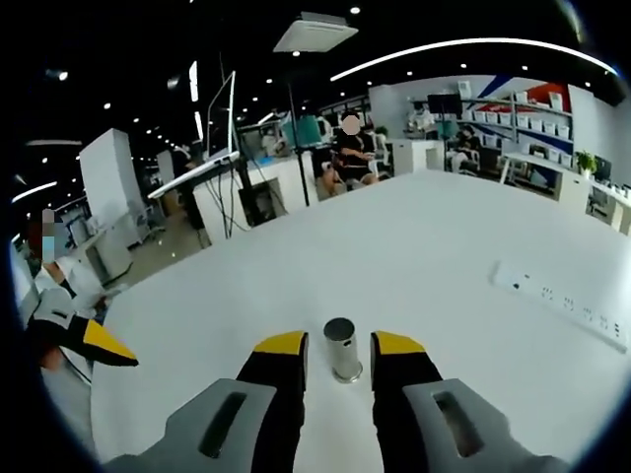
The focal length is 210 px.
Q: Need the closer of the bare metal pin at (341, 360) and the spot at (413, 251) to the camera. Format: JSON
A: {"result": "bare metal pin at (341, 360)"}
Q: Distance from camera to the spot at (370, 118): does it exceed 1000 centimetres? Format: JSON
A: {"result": false}
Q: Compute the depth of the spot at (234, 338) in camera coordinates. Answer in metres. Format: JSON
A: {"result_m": 0.190}
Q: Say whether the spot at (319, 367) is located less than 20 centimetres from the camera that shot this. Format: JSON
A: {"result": true}
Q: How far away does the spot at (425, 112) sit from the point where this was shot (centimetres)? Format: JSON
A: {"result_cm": 334.8}
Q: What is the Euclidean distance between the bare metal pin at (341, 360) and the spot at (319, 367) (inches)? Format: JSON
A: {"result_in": 1.9}
